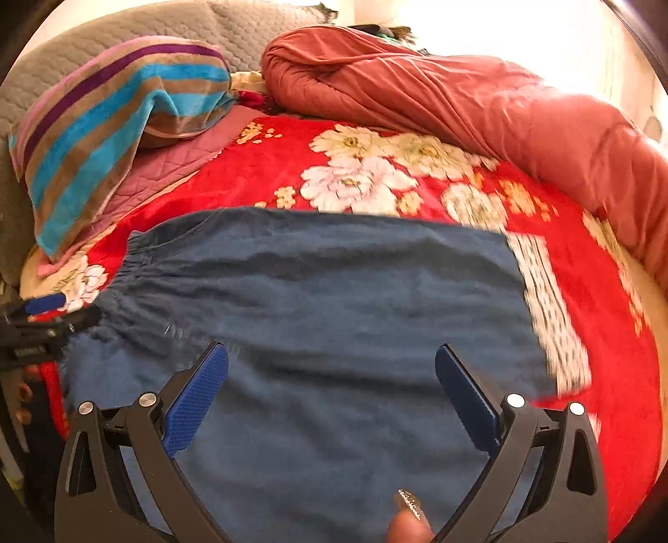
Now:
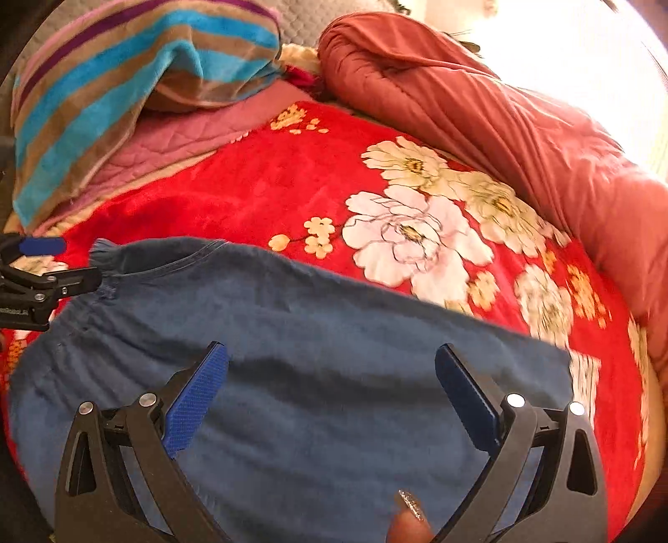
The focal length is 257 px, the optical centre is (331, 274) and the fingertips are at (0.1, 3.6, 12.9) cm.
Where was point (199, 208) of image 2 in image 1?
[200, 202]
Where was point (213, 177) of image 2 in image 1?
[204, 183]
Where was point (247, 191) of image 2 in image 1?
[230, 184]
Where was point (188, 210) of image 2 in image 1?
[192, 205]
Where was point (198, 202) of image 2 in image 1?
[198, 199]
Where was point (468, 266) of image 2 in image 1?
[395, 191]
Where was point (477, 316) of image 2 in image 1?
[404, 217]
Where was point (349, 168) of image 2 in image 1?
[301, 155]
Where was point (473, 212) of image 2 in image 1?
[401, 161]
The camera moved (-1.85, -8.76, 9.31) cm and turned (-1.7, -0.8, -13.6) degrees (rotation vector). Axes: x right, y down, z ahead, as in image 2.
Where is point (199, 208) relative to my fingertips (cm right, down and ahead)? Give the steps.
Match in image 1: (200, 202)
Lens distortion: too large to triangulate
Depth ≈ 22.1 cm
Right of the camera ≈ -12.9 cm
Down from the camera ≈ -6.5 cm
From the fingertips = (right, down, depth) - fingertips = (-12.9, -6.5, 22.1) - (0.1, 3.6, 12.9) = (-13.0, -10.1, 9.2) cm
Between the fingers? no
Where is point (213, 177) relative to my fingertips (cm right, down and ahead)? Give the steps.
Match in image 1: (204, 183)
Lens distortion: too large to triangulate
Depth ≈ 27.2 cm
Right of the camera ≈ -14.3 cm
Down from the camera ≈ -11.8 cm
From the fingertips = (right, down, depth) - fingertips = (-14.3, -11.8, 27.2) - (0.1, 3.6, 12.9) = (-14.4, -15.4, 14.3) cm
Between the fingers? no
